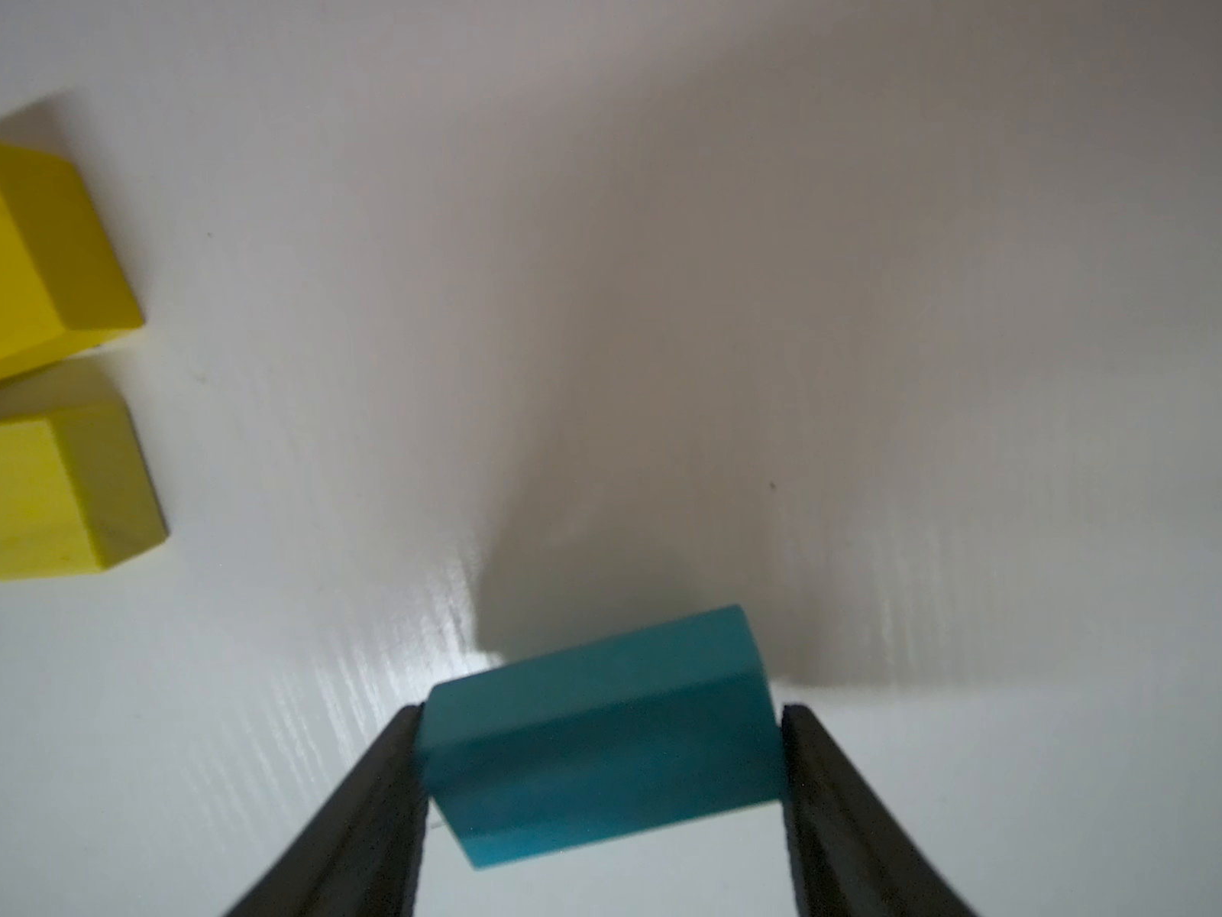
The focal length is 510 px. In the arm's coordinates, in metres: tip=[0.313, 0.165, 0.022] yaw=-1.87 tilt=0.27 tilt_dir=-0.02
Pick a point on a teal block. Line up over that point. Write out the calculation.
Teal block: pixel (592, 683)
Spot straight below the gripper: (595, 746)
Error right in the image ~ 0.000 m
Error up in the image ~ 0.016 m
Image right, in the arm's axes = (cos(yaw), sin(yaw)) = (cos(-1.87), sin(-1.87)) = (-0.295, -0.956)
Image up, in the arm's axes = (-sin(yaw), cos(yaw)) = (0.956, -0.295)
Move = error right * image right + error up * image up = 0.000 * (-0.295, -0.956) + 0.016 * (0.956, -0.295) = (0.015, -0.005) m
New position = tip + move = (0.313, 0.165) + (0.015, -0.005) = (0.328, 0.160) m
Length of the move = sqrt(0.015**2 + (-0.005)**2) = 0.016 m
Lined up already (within 0.02 m)? 0.016 < 0.02, so yes
